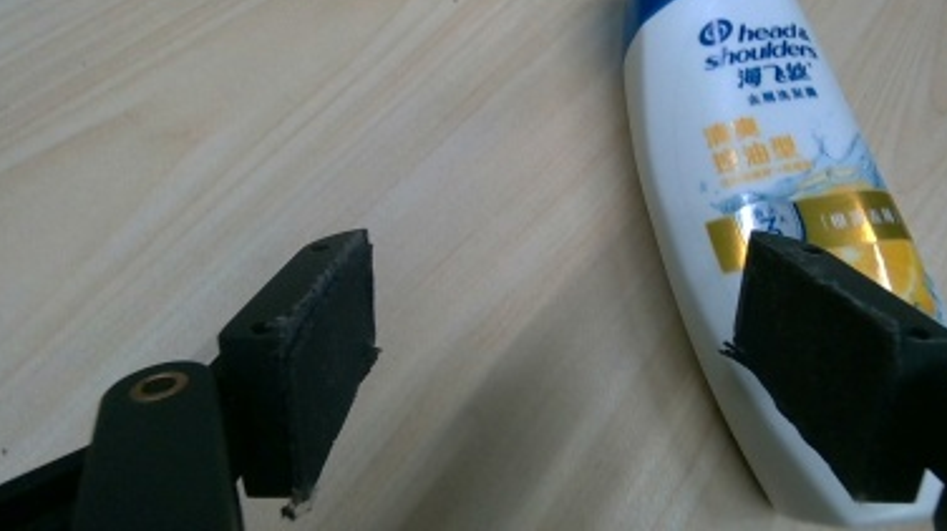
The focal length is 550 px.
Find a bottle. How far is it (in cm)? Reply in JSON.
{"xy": [751, 149], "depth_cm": 13.4}
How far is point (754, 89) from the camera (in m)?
0.140
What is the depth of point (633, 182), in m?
0.166
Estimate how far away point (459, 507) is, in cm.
12.6
